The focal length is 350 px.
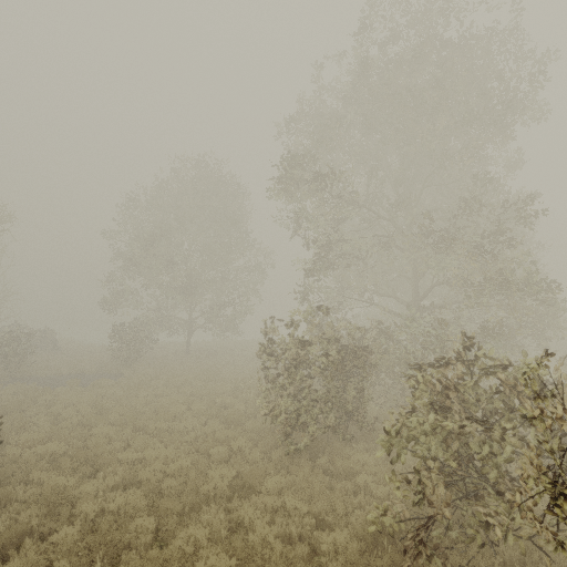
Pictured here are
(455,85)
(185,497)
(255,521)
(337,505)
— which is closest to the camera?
(255,521)

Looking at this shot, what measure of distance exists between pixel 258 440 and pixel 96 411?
662 centimetres

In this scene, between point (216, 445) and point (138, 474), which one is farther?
point (216, 445)

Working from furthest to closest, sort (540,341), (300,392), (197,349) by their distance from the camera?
(197,349)
(540,341)
(300,392)

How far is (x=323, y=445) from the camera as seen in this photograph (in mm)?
10941

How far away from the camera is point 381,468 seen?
888 centimetres

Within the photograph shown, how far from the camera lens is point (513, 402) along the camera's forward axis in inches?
238

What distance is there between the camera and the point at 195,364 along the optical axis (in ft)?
77.8

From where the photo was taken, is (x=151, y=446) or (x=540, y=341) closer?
(x=151, y=446)

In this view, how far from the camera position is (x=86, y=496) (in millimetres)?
8111

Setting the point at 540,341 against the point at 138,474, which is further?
the point at 540,341

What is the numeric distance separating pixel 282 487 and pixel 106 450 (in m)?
5.17

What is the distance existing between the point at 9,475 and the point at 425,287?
847 inches

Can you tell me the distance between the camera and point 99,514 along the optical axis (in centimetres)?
758

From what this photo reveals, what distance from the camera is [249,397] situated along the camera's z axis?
50.1 feet

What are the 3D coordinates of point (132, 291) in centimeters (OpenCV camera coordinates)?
(-1084, 55, 2574)

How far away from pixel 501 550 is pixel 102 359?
82.5ft

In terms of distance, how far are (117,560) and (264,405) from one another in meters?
5.03

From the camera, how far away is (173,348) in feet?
103

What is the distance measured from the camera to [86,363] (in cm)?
2386

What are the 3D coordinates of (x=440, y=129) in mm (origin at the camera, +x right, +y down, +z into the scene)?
(6191, -6104, 13586)

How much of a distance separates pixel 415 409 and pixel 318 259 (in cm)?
949
